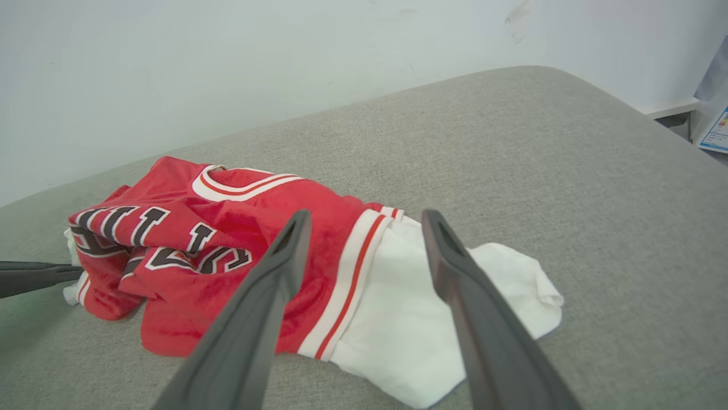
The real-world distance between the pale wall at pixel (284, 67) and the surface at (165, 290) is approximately 480 millimetres.
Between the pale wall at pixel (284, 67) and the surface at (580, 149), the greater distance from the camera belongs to the pale wall at pixel (284, 67).
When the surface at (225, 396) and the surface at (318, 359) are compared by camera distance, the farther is the surface at (318, 359).
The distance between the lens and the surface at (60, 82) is 498 millimetres.
